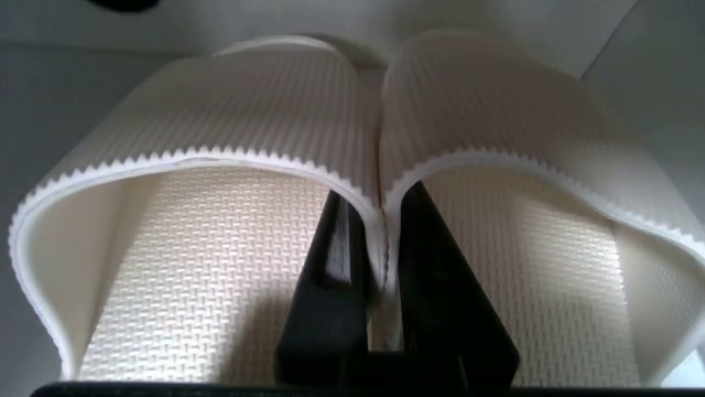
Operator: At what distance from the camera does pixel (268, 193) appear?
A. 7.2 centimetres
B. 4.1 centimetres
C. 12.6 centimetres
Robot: C
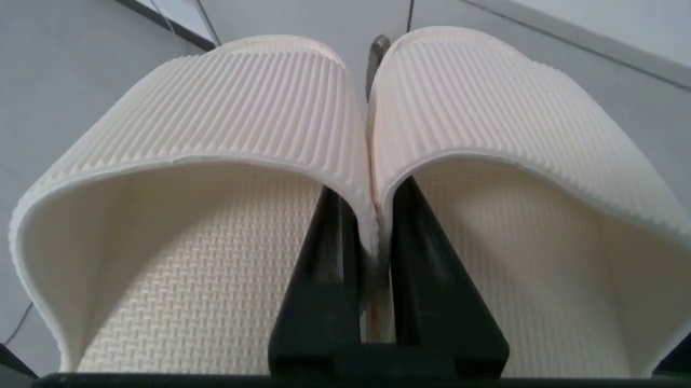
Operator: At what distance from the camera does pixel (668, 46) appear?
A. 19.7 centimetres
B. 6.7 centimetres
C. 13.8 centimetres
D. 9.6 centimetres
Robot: A
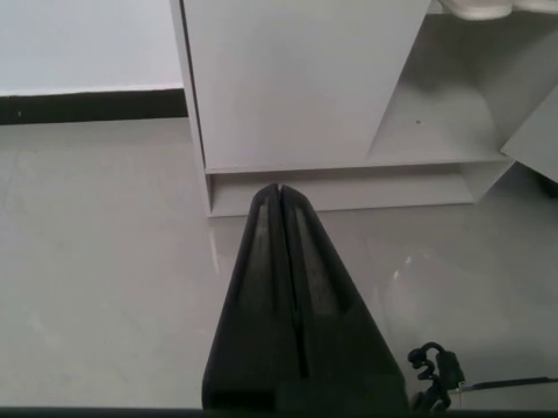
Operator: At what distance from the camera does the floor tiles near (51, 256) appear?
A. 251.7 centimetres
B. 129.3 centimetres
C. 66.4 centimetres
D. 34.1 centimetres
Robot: C
